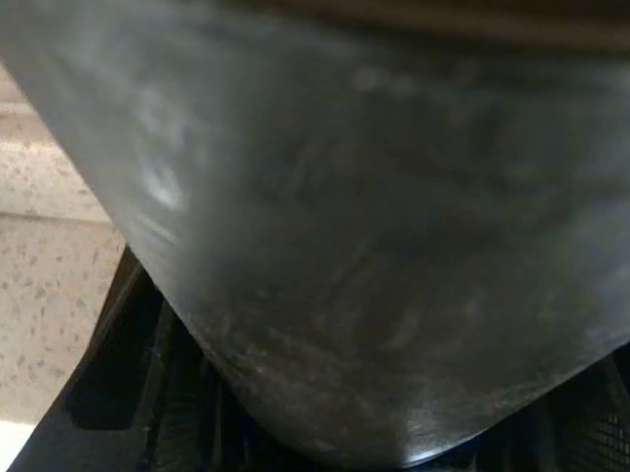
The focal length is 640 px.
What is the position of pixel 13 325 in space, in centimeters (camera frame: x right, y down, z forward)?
(-10.4, 3.1, 21.5)

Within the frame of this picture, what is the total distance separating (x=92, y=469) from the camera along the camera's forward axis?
76 mm

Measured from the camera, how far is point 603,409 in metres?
0.090

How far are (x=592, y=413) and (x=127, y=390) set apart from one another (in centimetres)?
6.9

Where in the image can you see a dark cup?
(376,210)

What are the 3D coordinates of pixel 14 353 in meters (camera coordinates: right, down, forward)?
(-0.101, 0.039, 0.209)

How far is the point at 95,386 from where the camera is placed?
8.8cm

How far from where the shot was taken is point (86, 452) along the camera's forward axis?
0.079 m

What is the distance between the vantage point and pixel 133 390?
90 millimetres

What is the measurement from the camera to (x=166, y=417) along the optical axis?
0.089 m

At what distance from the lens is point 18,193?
229 mm

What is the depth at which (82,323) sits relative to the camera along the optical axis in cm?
21.5
